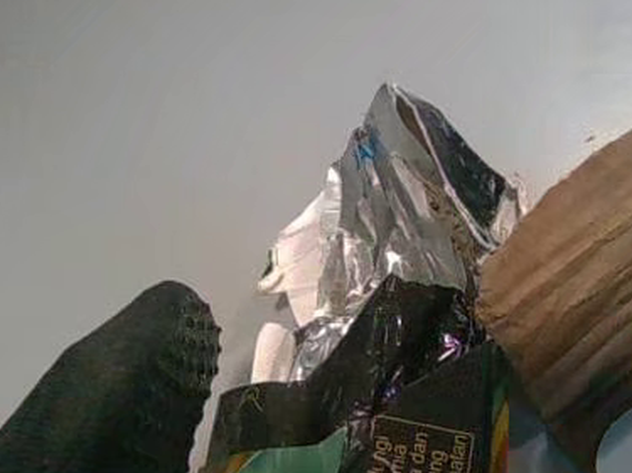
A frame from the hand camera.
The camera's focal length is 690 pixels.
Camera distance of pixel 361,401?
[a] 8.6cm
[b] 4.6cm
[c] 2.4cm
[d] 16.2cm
[a]
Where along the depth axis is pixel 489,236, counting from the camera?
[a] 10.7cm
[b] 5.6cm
[a]
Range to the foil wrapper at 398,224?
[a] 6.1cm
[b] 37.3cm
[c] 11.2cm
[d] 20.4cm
[c]
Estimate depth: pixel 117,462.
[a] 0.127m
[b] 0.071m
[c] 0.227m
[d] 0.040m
[b]
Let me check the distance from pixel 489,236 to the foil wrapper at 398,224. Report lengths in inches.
0.6in
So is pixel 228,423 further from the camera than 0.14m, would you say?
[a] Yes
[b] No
[b]
